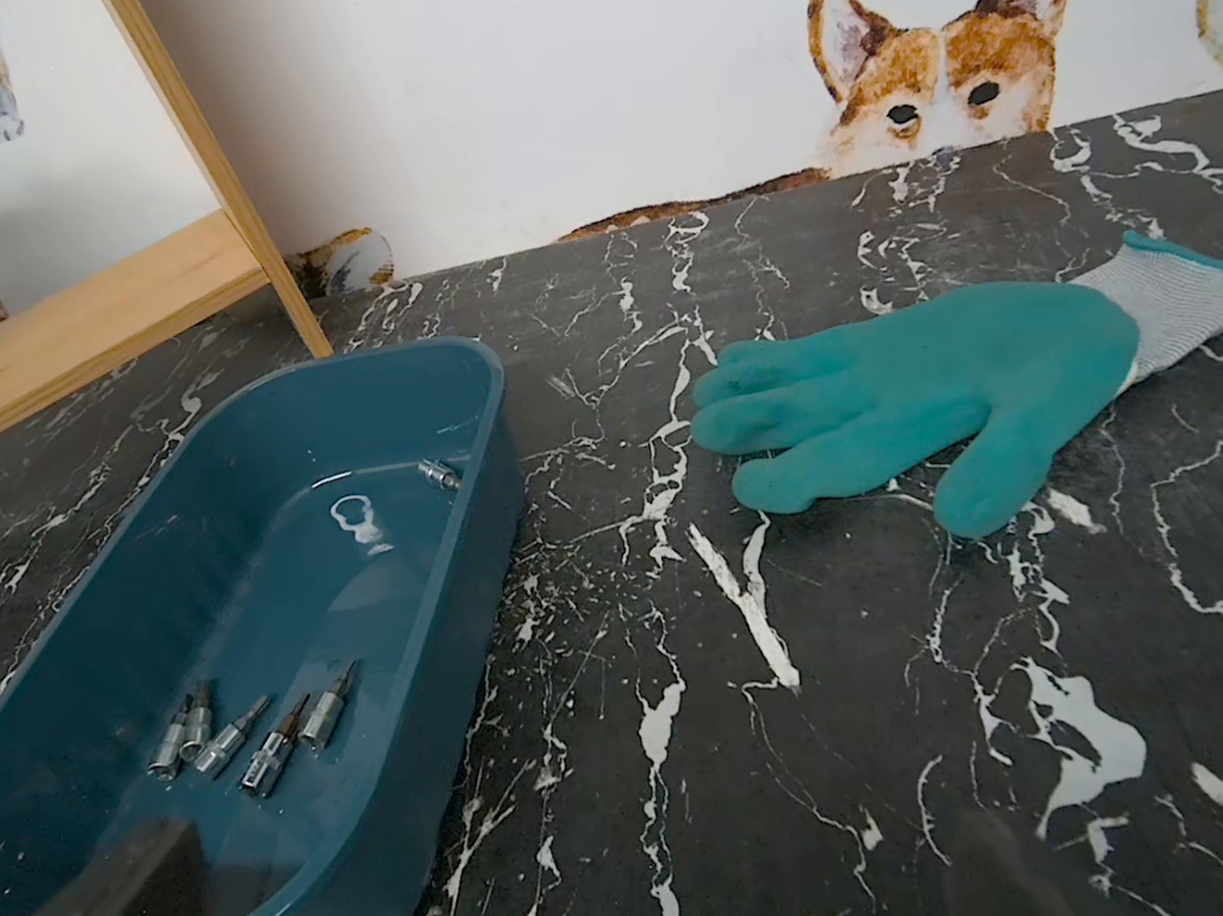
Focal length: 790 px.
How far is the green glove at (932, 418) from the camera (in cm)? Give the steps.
Physical size ≈ 19.1 cm
Endpoints: (734, 475), (1202, 342)
Apparent size = √((1202 − 734)² + (475 − 342)²) = 487 px
Depth = focal length × physical size ÷ apparent size = 790 × 19.1 ÷ 487 = 31.0 cm
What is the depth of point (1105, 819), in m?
0.213
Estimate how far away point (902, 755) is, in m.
0.240
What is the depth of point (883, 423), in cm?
31.9
